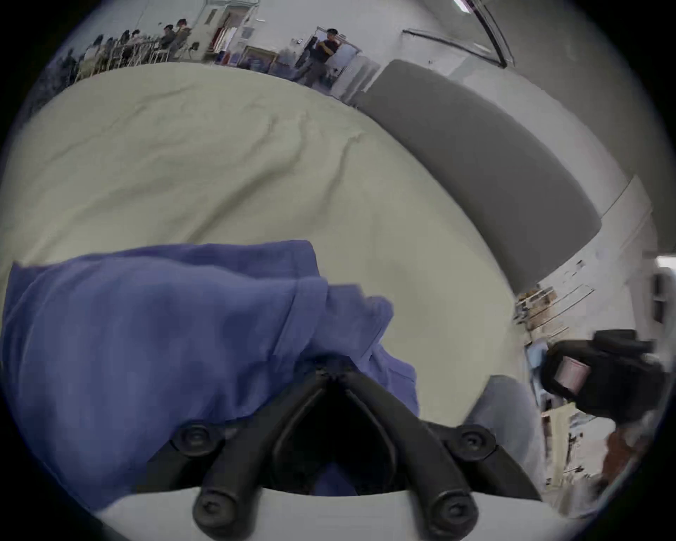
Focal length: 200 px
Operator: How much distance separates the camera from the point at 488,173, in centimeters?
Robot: I'd say 57.1cm.
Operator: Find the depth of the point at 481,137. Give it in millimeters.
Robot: That's 548mm.
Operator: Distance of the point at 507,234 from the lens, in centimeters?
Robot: About 55.5cm.
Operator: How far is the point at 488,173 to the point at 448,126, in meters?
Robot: It comes to 0.292m.
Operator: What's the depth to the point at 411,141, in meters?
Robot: Roughly 0.827m from the viewpoint.
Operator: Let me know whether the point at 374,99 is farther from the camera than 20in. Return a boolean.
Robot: true
